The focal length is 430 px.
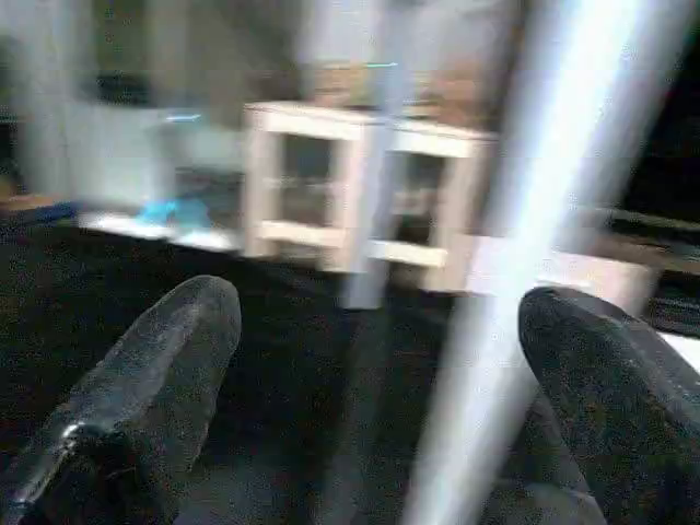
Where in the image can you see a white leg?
[513,272]

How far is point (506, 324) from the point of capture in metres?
0.259

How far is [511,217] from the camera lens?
0.237 metres

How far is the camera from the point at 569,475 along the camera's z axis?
327mm
